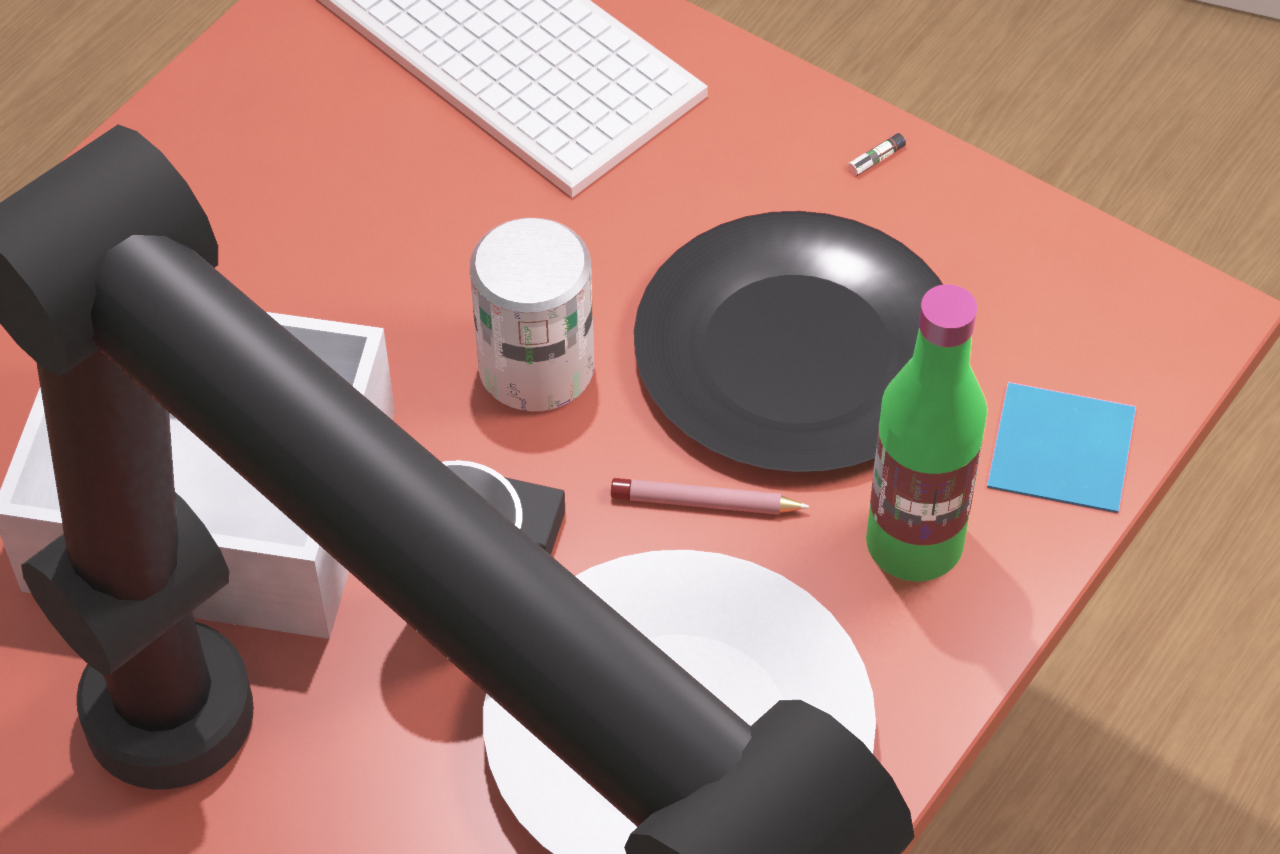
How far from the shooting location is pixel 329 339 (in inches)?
62.98

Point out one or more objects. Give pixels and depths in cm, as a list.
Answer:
- marker (703,496): 161.1 cm
- bottle (928,445): 147.5 cm

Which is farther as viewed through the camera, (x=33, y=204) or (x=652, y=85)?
(x=652, y=85)

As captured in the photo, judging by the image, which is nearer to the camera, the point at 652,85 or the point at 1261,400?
the point at 652,85

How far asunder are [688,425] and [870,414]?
4.54 inches

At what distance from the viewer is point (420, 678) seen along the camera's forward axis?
155.2cm

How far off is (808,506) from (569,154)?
317mm

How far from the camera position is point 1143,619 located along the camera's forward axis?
247.8 centimetres

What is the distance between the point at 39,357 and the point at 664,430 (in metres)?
0.599

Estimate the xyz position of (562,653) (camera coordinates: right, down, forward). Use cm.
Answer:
(-3.0, 8.6, 100.3)

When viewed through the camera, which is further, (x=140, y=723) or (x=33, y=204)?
(x=140, y=723)

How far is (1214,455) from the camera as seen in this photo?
2.587 m

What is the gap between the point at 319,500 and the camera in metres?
1.043

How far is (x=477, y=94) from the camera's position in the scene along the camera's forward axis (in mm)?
1802

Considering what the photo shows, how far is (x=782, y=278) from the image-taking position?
1.720 metres

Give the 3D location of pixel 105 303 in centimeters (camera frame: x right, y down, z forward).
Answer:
(-22.0, -5.1, 108.2)

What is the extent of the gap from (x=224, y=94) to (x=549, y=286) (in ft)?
1.201

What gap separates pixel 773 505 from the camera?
1608 millimetres
